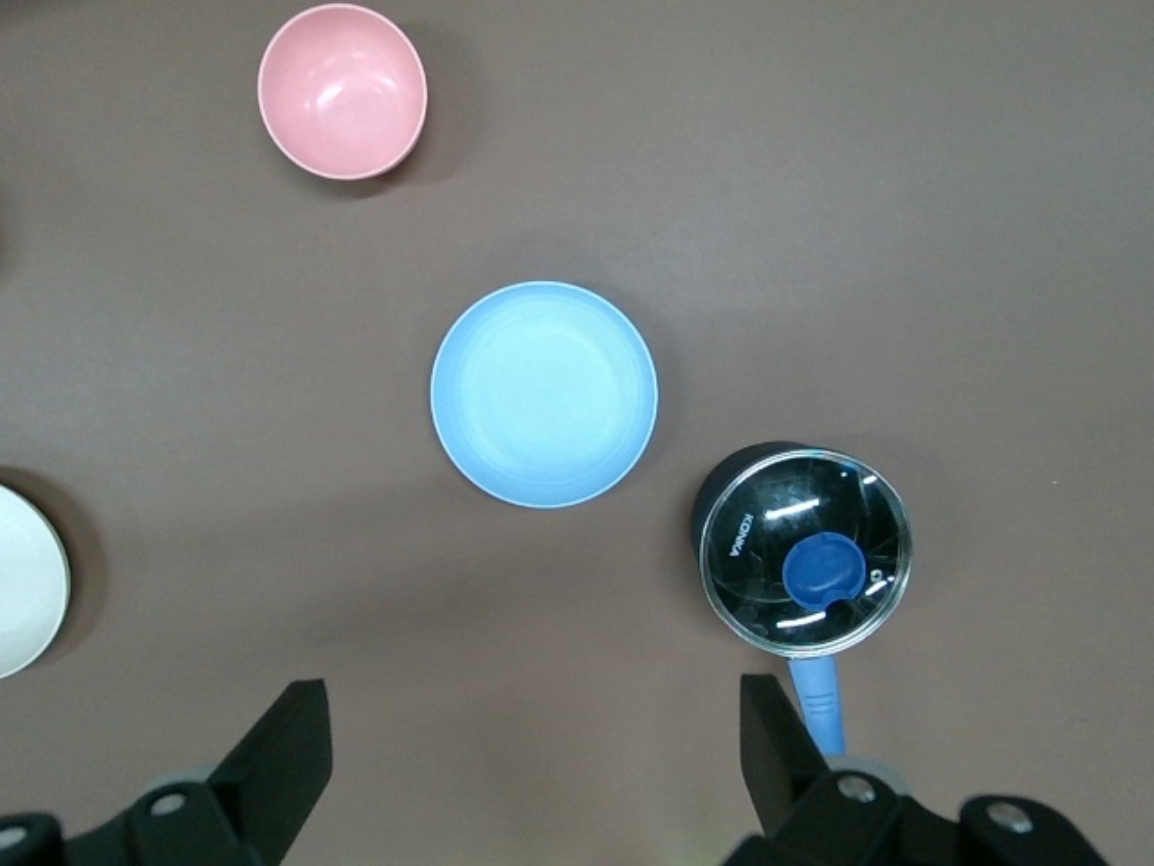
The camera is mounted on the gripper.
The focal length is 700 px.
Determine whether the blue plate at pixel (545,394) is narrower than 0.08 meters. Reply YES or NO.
NO
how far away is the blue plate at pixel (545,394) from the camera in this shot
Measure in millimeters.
632 millimeters, roughly.
